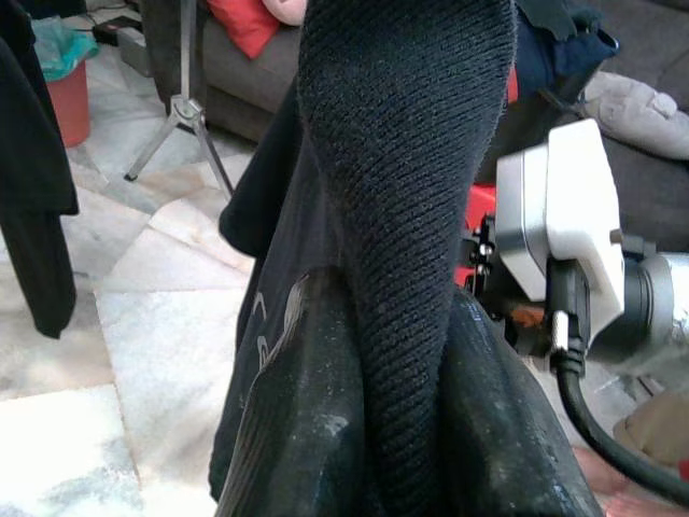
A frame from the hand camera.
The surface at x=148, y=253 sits 104 cm from the camera.
